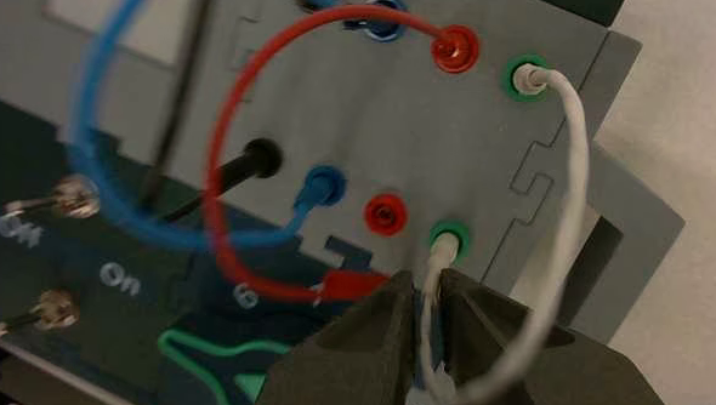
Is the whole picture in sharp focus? No, parts of it are blurry, especially the cables towards the left.
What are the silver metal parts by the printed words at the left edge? They are toggle switches.
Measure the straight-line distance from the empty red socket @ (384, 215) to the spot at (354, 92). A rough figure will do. Approx. 39 mm.
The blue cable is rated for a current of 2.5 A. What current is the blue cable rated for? The blue cable is rated for 2.5 A.
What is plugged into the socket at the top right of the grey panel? A white cable is plugged into the green-ringed socket there.
